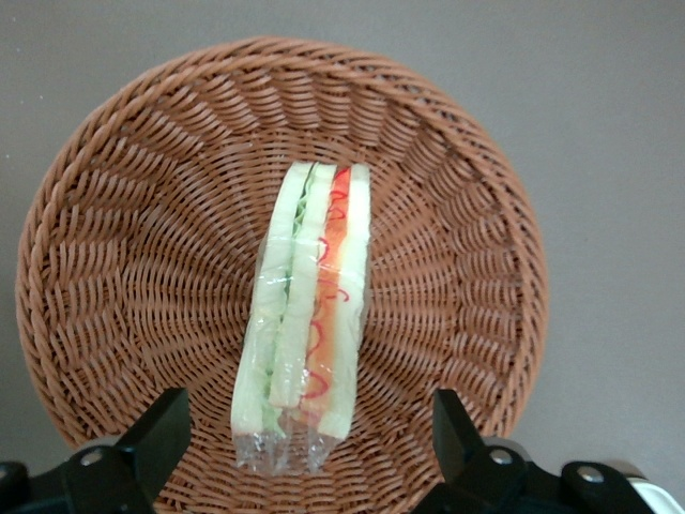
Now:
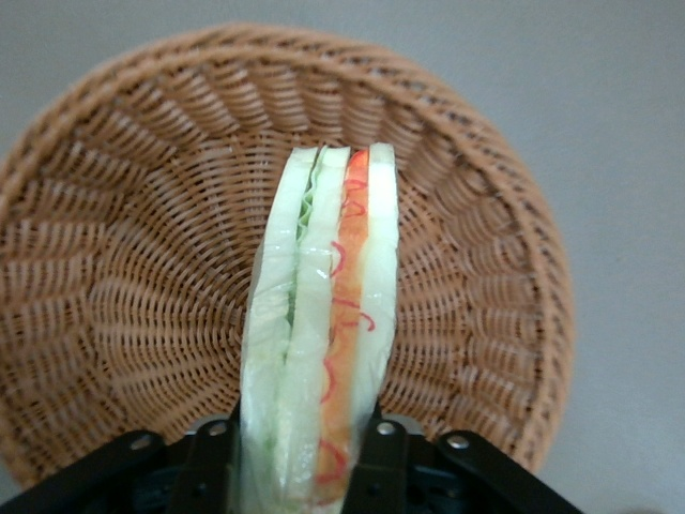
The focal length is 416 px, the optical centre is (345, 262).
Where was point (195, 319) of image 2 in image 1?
[219, 295]
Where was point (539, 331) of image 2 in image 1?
[520, 295]
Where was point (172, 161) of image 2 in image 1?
[199, 155]
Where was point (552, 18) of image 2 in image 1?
[526, 32]
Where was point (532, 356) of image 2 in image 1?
[514, 318]
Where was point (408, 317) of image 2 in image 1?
[407, 289]
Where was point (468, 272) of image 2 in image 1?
[458, 250]
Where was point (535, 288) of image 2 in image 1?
[515, 258]
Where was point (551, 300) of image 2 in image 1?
[529, 268]
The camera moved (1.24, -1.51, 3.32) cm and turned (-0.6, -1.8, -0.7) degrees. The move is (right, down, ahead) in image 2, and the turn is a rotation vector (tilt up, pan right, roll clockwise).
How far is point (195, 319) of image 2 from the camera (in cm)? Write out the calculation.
Match in image 1: (219, 295)
Lens distortion: small
Corrected for the turn = (219, 295) rotated by (0.6, 1.8, 0.7) degrees = (233, 289)
Parallax in x = 233 − 195 = 38 px
Pixels from centre = 233 − 345 = -112 px
Depth = (focal length × move right − pixels from centre × move ahead) ÷ parallax = (416 × 1.24 − (-112) × 3.32) ÷ 38 = (515.84 − (-371.84)) ÷ 38 = 887.68 ÷ 38 = 23.4 cm
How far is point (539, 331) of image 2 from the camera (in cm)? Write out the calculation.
Match in image 1: (520, 295)
Lens distortion: small
Corrected for the turn = (520, 295) rotated by (0.6, 1.8, 0.7) degrees = (535, 293)
Parallax in y = 293 − 331 = -38 px
Pixels from centre = 293 − 262 = 31 px
Depth = (focal length × move down − pixels from centre × move ahead) ÷ parallax = (416 × (-1.51) − 31 × 3.32) ÷ (-38) = (-628.16 − 102.92) ÷ (-38) = -731.08 ÷ (-38) = 19.2 cm
